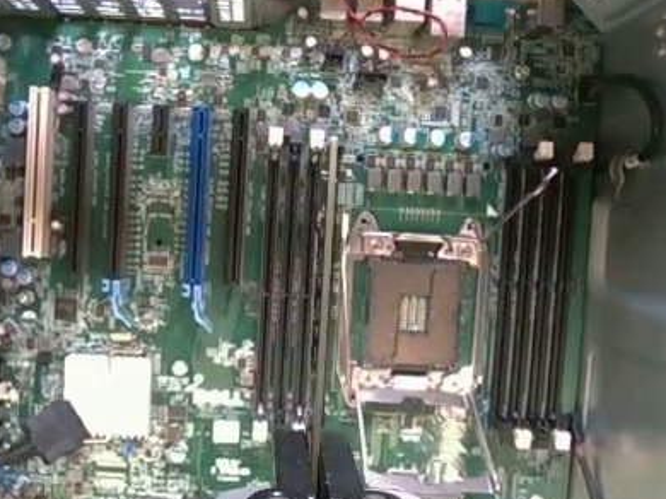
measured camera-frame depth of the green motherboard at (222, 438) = 347 mm
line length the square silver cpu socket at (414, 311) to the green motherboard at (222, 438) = 120 mm
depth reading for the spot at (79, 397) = 334 mm
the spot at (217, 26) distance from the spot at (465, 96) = 133 mm
